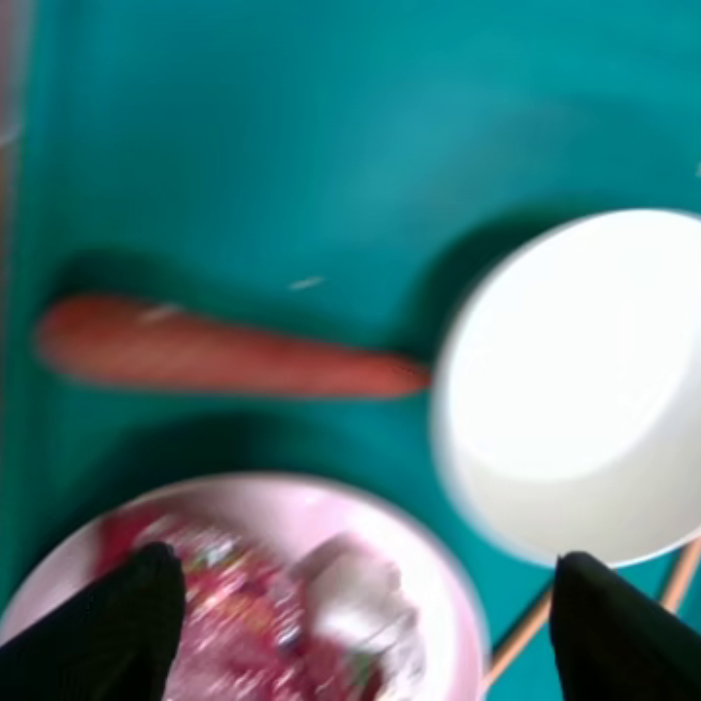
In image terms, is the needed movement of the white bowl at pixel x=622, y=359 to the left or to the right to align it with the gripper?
left
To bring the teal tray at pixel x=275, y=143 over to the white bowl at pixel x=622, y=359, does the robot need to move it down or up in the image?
down
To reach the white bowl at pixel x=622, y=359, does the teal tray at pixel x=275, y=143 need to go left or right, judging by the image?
right
